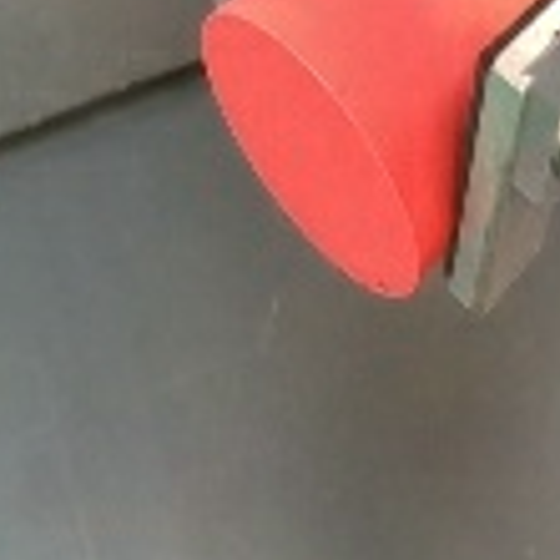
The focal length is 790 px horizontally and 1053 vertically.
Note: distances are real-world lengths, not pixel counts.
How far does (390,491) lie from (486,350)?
0.169 ft

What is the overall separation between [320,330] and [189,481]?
0.058 meters

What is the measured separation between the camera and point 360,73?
5.06 inches

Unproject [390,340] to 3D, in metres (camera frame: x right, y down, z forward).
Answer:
(0.037, 0.015, 0.262)

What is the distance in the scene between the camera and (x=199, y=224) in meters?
0.285

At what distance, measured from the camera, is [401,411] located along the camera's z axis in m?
0.250

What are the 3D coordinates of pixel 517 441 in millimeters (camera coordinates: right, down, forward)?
(75, 38, 244)

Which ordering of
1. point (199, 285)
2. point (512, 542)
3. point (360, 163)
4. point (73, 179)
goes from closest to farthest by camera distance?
point (360, 163) < point (512, 542) < point (199, 285) < point (73, 179)

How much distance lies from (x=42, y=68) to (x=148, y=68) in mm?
39

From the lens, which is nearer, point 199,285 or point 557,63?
point 557,63

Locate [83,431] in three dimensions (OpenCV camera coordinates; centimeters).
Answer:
(-6.1, 3.5, 24.9)

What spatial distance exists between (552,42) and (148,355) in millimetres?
176

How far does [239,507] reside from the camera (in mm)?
237

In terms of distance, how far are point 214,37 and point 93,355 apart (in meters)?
0.133

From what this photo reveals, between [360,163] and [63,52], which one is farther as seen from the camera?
[63,52]

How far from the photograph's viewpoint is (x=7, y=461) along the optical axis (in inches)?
9.63

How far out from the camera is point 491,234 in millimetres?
124

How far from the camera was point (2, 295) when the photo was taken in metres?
0.272

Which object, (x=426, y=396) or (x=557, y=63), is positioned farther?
(x=426, y=396)

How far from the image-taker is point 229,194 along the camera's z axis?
29.1cm

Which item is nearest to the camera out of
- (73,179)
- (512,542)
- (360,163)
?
(360,163)

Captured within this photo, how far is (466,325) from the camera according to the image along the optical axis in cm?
26.4

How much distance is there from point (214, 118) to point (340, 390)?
0.334ft
